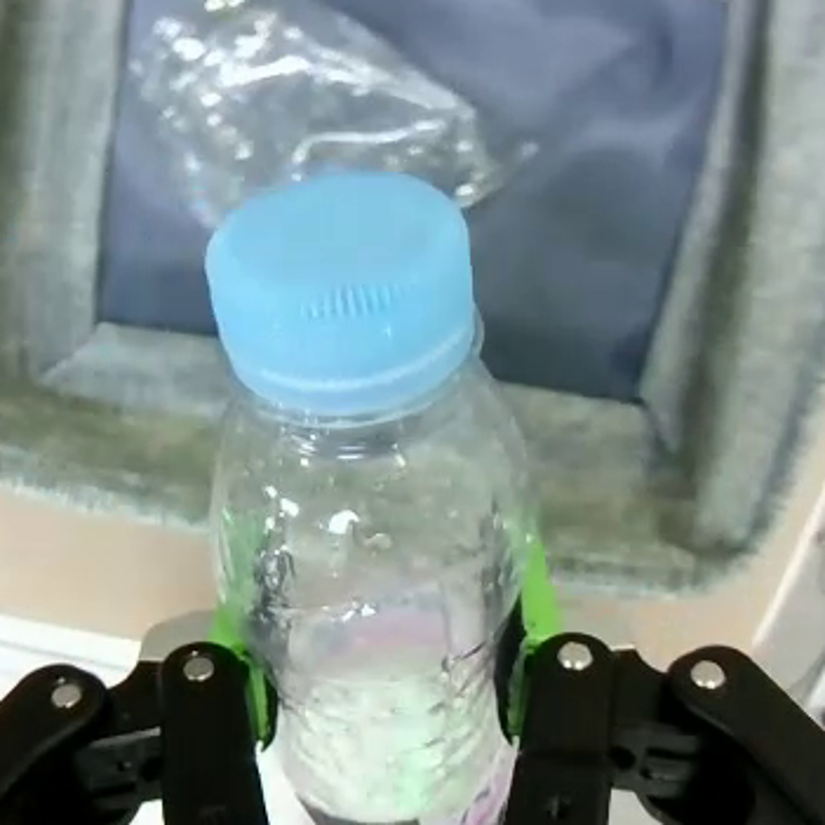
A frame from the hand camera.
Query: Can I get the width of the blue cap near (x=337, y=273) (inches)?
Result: 1.2 in
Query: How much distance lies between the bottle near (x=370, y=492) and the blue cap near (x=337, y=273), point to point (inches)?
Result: 1.1 in
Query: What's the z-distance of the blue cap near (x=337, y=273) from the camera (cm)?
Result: 9.3 cm
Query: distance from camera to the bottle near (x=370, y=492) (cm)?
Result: 10.4 cm
